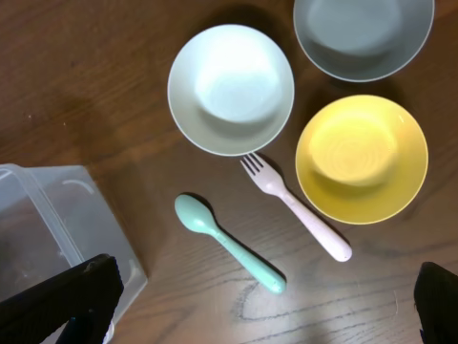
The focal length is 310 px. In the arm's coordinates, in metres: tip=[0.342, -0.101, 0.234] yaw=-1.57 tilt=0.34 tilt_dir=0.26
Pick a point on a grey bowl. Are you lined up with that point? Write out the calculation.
Grey bowl: at (363, 36)
Spot straight below the gripper: (284, 182)
Gap right in the picture ≈ 0.077 m
Gap up in the picture ≈ 0.149 m
Picture right, in the arm's axes = (cos(yaw), sin(yaw)) = (cos(-1.57), sin(-1.57)) = (0.001, -1.000)
Picture up, in the arm's axes = (-sin(yaw), cos(yaw)) = (1.000, 0.001)
Move = gap right × picture right + gap up × picture up = 0.077 × (0.001, -1.000) + 0.149 × (1.000, 0.001) = (0.149, -0.077) m
New position = tip + move = (0.342, -0.101) + (0.149, -0.077) = (0.491, -0.178) m
Length of the move = √(0.149² + (-0.077)²) = 0.168 m
Lined up (within 0.02 m)? 0.168 ≥ 0.02, so no
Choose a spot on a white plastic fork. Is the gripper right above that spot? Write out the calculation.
White plastic fork: at (262, 173)
Spot straight below the gripper: (284, 182)
Gap right in the picture ≈ -0.023 m
Gap up in the picture ≈ 0.009 m
Picture right, in the arm's axes = (cos(yaw), sin(yaw)) = (cos(-1.57), sin(-1.57)) = (0.001, -1.000)
Picture up, in the arm's axes = (-sin(yaw), cos(yaw)) = (1.000, 0.001)
Move = gap right × picture right + gap up × picture up = -0.023 × (0.001, -1.000) + 0.009 × (1.000, 0.001) = (0.009, 0.023) m
New position = tip + move = (0.342, -0.101) + (0.009, 0.023) = (0.351, -0.078) m
Length of the move = √(0.009² + 0.023²) = 0.025 m
Lined up (within 0.02 m)? 0.025 ≥ 0.02, so no
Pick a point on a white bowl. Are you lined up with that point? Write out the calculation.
White bowl: at (231, 77)
Spot straight below the gripper: (284, 182)
Gap right in the picture ≈ -0.058 m
Gap up in the picture ≈ 0.110 m
Picture right, in the arm's axes = (cos(yaw), sin(yaw)) = (cos(-1.57), sin(-1.57)) = (0.001, -1.000)
Picture up, in the arm's axes = (-sin(yaw), cos(yaw)) = (1.000, 0.001)
Move = gap right × picture right + gap up × picture up = -0.058 × (0.001, -1.000) + 0.110 × (1.000, 0.001) = (0.110, 0.058) m
New position = tip + move = (0.342, -0.101) + (0.110, 0.058) = (0.452, -0.043) m
Length of the move = √(0.110² + 0.058²) = 0.124 m
Lined up (within 0.02 m)? 0.124 ≥ 0.02, so no
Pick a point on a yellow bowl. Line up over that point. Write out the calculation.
Yellow bowl: at (363, 144)
Spot straight below the gripper: (284, 182)
Gap right in the picture ≈ 0.081 m
Gap up in the picture ≈ 0.041 m
Picture right, in the arm's axes = (cos(yaw), sin(yaw)) = (cos(-1.57), sin(-1.57)) = (0.001, -1.000)
Picture up, in the arm's axes = (-sin(yaw), cos(yaw)) = (1.000, 0.001)
Move = gap right × picture right + gap up × picture up = 0.081 × (0.001, -1.000) + 0.041 × (1.000, 0.001) = (0.041, -0.081) m
New position = tip + move = (0.342, -0.101) + (0.041, -0.081) = (0.383, -0.182) m
Length of the move = √(0.041² + (-0.081)²) = 0.091 m
Lined up already (within 0.02 m)? 0.091 ≥ 0.02, so no
